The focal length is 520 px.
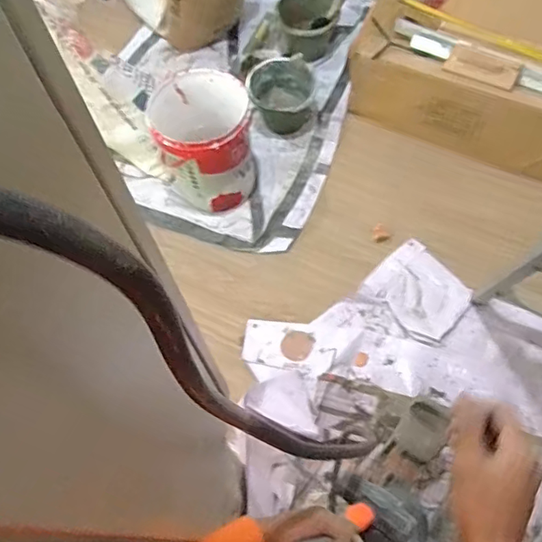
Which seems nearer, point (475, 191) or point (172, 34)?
point (475, 191)

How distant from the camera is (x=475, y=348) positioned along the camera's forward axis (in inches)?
61.60

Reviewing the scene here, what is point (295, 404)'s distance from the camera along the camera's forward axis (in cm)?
148.6

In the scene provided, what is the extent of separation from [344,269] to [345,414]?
51.7 cm

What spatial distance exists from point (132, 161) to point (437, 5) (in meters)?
1.367

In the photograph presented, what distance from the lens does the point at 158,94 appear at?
1744 millimetres

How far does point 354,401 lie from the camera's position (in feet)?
5.037

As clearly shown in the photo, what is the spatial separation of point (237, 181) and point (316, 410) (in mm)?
850

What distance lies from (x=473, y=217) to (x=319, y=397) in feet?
3.036

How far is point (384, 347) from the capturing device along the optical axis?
1609 millimetres

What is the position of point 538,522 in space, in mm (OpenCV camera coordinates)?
(738, 693, 1334)

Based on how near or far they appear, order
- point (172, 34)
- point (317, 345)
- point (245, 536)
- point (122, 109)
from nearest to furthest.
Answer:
1. point (245, 536)
2. point (317, 345)
3. point (122, 109)
4. point (172, 34)

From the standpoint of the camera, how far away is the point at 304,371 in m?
1.590

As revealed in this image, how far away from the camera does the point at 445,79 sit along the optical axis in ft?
6.020

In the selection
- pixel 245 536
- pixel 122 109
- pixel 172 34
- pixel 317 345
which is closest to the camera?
pixel 245 536

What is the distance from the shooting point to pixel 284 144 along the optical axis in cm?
202.8

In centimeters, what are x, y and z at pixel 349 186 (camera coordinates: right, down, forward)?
(30.5, -32.0, 199.7)

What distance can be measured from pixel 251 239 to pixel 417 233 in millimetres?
631

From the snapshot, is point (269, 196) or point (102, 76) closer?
point (102, 76)

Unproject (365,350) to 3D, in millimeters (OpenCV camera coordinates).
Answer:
(303, 253, 1609)

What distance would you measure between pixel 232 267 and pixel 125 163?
684mm

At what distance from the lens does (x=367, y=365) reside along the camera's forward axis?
159.1cm

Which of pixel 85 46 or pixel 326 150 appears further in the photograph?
pixel 326 150
